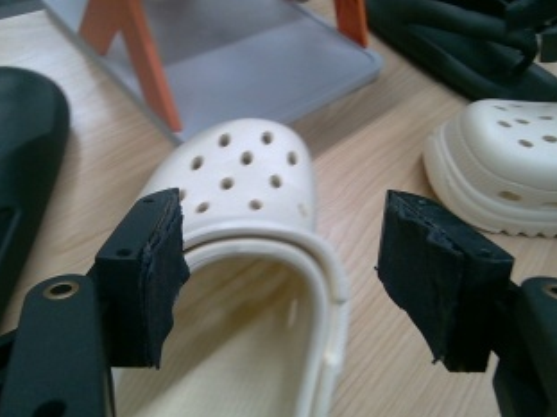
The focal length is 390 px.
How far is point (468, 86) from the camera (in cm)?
38.6
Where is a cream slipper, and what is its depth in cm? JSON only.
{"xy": [523, 158], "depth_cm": 25.3}
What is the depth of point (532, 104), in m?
0.297
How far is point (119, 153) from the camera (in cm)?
28.1
